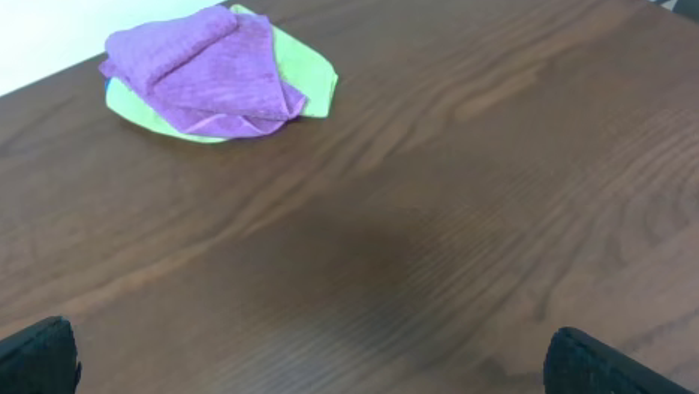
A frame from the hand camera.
Checking: how far is pixel (696, 337) from pixel (434, 150)? (Unit: centimetres) Leave out the unit.
22.7
Checking: how far is pixel (374, 226) from pixel (246, 143)? (Unit: centimetres) Leave out the unit.
15.8
Checking: how far is pixel (656, 0) from pixel (59, 306)? (Unit: centimetres) Leave out the unit.
147.4
For this image, is pixel (374, 226) less than 20 centimetres away from the camera? Yes or no?
No
Need depth of pixel (602, 29) from the camera. (Unit: centimetres) Leave out the unit.
52.6
